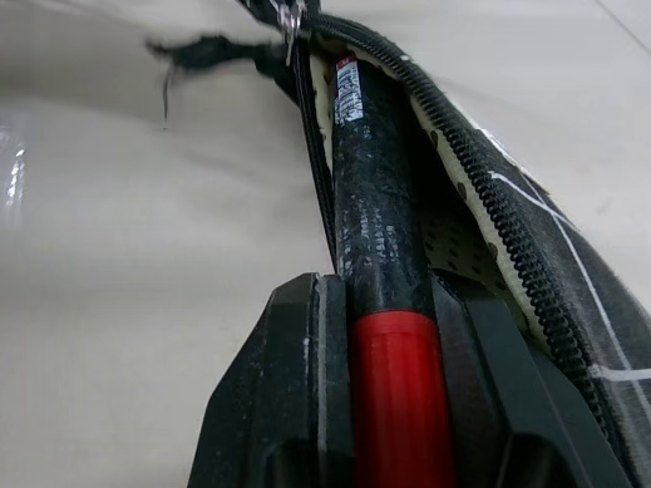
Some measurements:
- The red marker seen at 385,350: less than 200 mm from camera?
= Yes.
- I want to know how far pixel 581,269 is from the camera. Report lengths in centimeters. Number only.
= 8.7
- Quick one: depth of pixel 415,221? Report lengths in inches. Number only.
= 4.0
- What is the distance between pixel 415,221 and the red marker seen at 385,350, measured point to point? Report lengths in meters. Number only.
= 0.036
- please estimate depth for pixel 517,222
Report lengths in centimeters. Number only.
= 8.8
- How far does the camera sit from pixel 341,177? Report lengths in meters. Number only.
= 0.115
